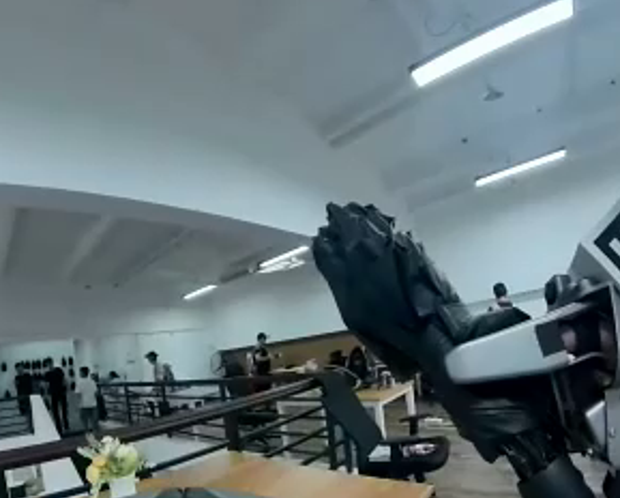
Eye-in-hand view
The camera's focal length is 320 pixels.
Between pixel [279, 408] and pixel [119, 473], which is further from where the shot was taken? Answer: That would be pixel [279, 408].
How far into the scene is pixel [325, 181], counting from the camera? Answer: The camera is 12.4 feet from pixel [325, 181].
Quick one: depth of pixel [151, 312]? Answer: 19.9 feet.
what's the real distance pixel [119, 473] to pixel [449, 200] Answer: Approximately 21.8 feet.
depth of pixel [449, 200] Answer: 20.8 feet, roughly.
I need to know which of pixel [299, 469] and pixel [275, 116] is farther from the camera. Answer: That would be pixel [275, 116].
